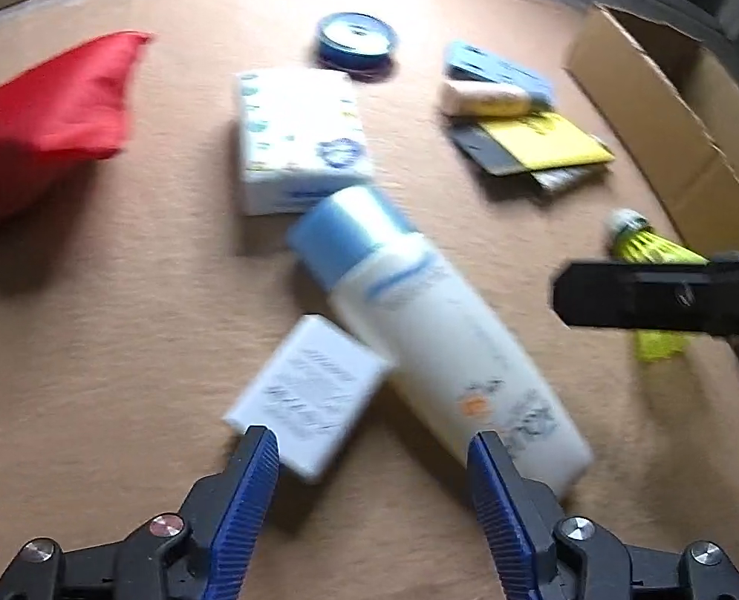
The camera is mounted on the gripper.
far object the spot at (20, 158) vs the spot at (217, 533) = the spot at (20, 158)
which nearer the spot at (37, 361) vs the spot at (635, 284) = the spot at (635, 284)
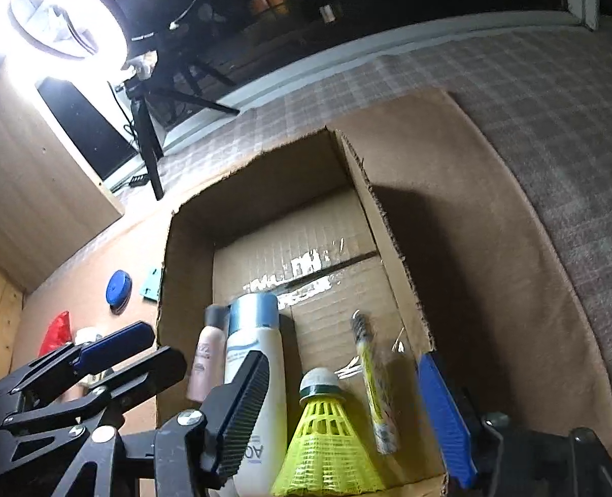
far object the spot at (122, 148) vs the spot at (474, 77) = the spot at (122, 148)
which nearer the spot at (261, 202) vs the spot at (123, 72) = the spot at (261, 202)
